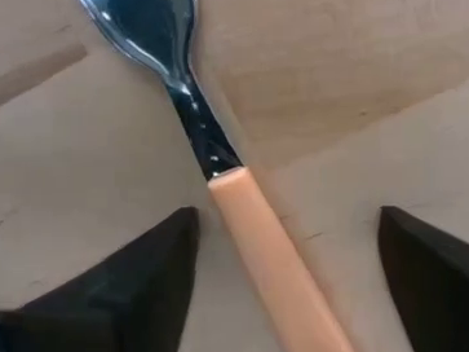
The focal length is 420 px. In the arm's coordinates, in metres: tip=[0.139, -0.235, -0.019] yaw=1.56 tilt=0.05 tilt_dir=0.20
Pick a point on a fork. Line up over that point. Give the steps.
Fork: at (213, 165)
Going straight down, the gripper lands at: (291, 218)
Gap right in the image ~ -0.019 m
Gap up in the image ~ 0.017 m
Image right, in the arm's axes = (cos(yaw), sin(yaw)) = (cos(1.56), sin(1.56)) = (0.011, 1.000)
Image up, in the arm's axes = (-sin(yaw), cos(yaw)) = (-1.000, 0.011)
Move = gap right * image right + gap up * image up = -0.019 * (0.011, 1.000) + 0.017 * (-1.000, 0.011) = (-0.017, -0.019) m
Goal = tip + move = (0.139, -0.235) + (-0.017, -0.019) = (0.122, -0.254) m
Distance to move = sqrt((-0.017)**2 + (-0.019)**2) = 0.025 m
Lined up to begin with (within 0.02 m)? 0.025 >= 0.02, so no
